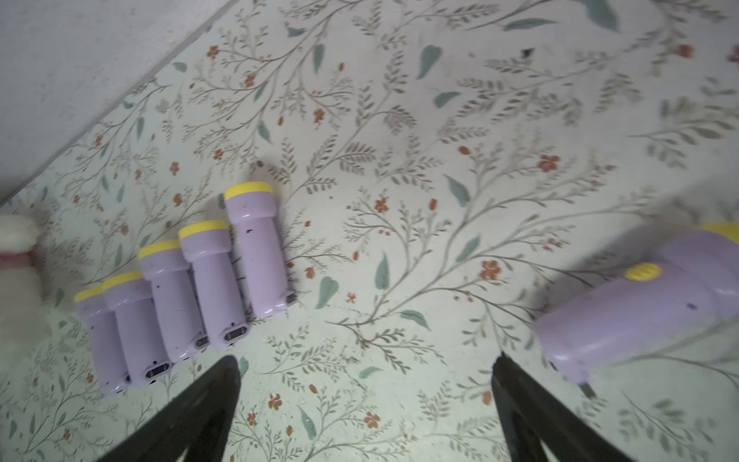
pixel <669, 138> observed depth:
18.1 cm
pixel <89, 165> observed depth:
39.8 cm
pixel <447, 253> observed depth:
22.4 cm
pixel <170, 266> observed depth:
28.6 cm
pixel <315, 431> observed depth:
25.3 cm
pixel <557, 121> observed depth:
20.3 cm
